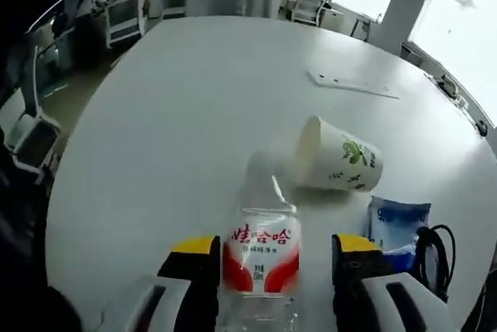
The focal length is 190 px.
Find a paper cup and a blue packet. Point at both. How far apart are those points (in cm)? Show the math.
Paper cup: at (332, 159), depth: about 14.9 cm
Blue packet: at (394, 222), depth: about 16.9 cm
Difference in the image plane: about 11.4 cm
Depth difference = 16.9 - 14.9 = 2.0 cm
Distance = sqrt(difference in the image plane^2 + depth difference^2) = sqrt(11.4^2 + 2.0^2) = 11.6 cm
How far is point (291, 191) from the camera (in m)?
0.183
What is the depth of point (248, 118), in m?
0.234
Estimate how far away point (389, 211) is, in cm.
17.0
